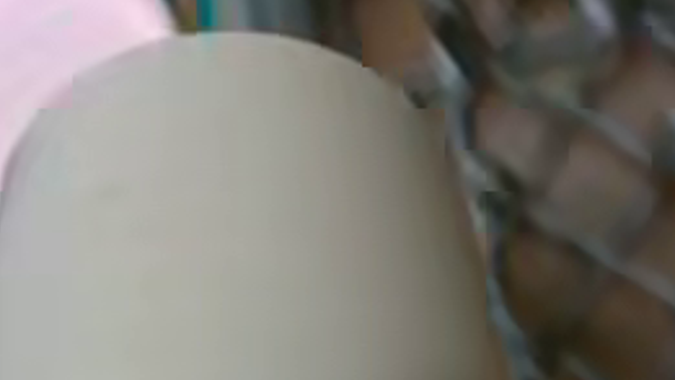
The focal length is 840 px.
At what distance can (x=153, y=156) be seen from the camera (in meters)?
0.08

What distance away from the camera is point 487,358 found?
8.7 cm

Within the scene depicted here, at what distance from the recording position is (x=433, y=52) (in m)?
0.33

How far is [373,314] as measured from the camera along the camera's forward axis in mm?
78

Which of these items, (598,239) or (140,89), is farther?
(598,239)

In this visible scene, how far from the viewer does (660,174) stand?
0.30 meters

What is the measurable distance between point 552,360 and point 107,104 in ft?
0.82

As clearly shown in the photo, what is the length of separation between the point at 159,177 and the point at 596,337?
9.90 inches

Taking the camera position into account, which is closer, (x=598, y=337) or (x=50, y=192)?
(x=50, y=192)

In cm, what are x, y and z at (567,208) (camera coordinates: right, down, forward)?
(8.1, 0.7, 31.2)

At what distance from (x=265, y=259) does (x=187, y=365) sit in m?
0.01

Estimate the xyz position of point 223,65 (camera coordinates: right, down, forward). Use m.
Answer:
(-0.013, -0.013, 0.092)

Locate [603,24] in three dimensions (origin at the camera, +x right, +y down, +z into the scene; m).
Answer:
(0.092, -0.058, 0.313)

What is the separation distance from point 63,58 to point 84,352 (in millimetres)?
341

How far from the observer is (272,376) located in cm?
7.0

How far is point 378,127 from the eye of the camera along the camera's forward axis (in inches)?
3.71

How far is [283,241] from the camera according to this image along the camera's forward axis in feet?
0.26

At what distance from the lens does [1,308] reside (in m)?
0.08

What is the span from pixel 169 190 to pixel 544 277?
249 mm

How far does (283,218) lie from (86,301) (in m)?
0.02
